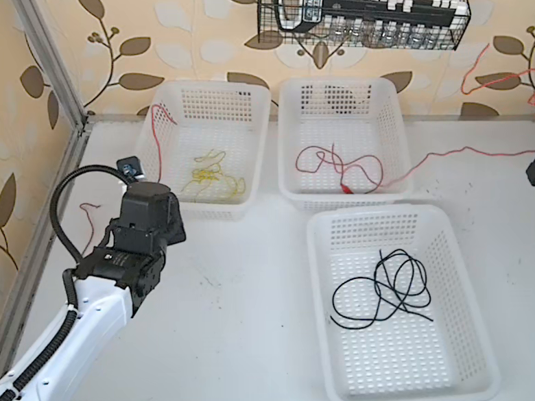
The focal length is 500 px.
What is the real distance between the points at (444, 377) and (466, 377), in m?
0.045
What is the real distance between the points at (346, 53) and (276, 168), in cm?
31.7
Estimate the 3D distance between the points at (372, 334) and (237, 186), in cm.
41.3
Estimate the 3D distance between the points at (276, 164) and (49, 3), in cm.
56.8
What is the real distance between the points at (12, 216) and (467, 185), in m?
0.943
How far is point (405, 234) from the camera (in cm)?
96.7
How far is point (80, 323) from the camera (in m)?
0.514
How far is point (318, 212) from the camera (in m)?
0.935
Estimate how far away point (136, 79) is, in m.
1.174
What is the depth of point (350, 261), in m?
0.980
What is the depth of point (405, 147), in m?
1.026
